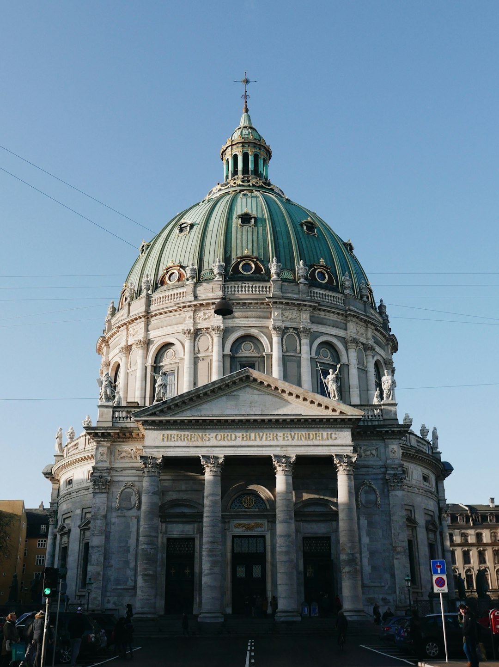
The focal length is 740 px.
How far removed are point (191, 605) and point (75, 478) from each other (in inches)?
604

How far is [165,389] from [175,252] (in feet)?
44.7

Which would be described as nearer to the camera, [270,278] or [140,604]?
[140,604]

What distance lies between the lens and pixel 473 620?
20922 mm

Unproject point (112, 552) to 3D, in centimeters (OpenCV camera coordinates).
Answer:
(-846, 1345, 4525)

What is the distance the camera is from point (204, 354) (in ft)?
181

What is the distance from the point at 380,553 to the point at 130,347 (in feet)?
84.5

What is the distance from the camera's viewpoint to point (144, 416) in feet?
140

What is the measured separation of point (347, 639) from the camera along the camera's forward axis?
34938mm

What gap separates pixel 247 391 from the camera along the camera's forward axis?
44.0 meters

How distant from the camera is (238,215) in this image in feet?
200

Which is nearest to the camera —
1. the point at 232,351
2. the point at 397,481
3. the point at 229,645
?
the point at 229,645

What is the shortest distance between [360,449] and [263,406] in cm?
778

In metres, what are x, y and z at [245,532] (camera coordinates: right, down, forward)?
(-0.27, 12.23, 45.28)

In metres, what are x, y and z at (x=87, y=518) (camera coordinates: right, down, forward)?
(-11.37, 12.94, 51.50)

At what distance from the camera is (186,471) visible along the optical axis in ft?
151

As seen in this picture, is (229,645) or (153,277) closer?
(229,645)

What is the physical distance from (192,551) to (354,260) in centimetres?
3107

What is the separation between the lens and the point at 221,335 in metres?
55.0

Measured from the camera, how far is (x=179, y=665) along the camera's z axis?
2412 cm

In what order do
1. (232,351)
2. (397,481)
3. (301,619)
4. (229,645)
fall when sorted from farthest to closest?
(232,351) > (397,481) > (301,619) > (229,645)

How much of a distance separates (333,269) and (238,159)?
18975 mm

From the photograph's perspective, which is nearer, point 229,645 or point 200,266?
point 229,645
